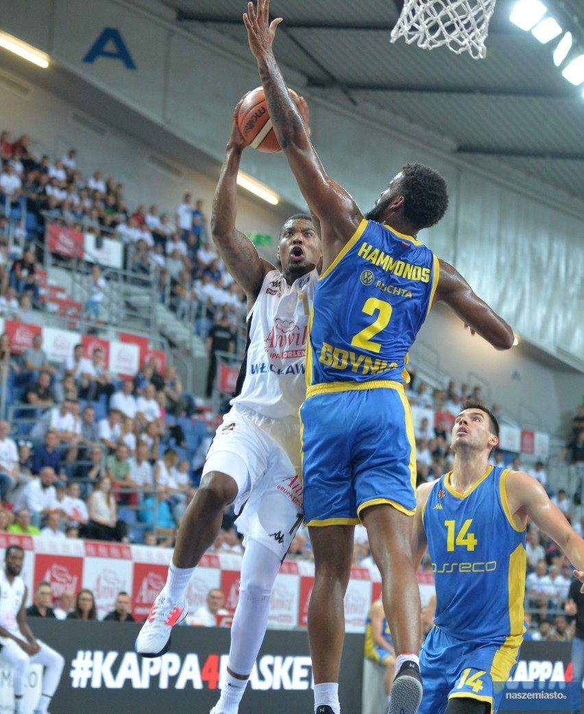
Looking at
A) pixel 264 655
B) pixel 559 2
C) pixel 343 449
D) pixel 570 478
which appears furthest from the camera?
pixel 570 478

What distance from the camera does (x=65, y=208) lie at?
1906 cm

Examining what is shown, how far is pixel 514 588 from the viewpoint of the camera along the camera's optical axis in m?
6.12

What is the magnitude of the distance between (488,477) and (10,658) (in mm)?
4509

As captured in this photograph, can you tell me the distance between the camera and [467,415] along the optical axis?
6.65 meters

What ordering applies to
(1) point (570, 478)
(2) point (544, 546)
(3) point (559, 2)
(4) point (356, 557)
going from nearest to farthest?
1. (4) point (356, 557)
2. (3) point (559, 2)
3. (2) point (544, 546)
4. (1) point (570, 478)

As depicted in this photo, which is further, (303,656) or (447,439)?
(447,439)

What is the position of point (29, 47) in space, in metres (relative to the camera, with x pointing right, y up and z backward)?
(-5.53, 6.52, -21.55)

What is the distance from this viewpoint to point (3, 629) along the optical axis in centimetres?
855

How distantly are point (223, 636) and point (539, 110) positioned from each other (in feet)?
60.1

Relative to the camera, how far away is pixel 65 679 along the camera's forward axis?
8406mm

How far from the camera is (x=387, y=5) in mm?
21297

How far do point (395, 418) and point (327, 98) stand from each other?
22.4 metres

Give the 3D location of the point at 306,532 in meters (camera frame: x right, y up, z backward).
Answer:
(0.21, -2.68, -15.63)

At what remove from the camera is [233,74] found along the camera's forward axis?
2484 centimetres

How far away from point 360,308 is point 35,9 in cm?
1942

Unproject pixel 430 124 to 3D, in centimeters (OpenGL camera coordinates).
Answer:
(362, 606, -2664)

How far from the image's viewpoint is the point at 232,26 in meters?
24.0

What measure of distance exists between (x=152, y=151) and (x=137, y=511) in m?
12.9

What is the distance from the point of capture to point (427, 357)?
28328 millimetres

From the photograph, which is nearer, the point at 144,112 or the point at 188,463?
the point at 188,463

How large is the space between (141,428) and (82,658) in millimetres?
7103
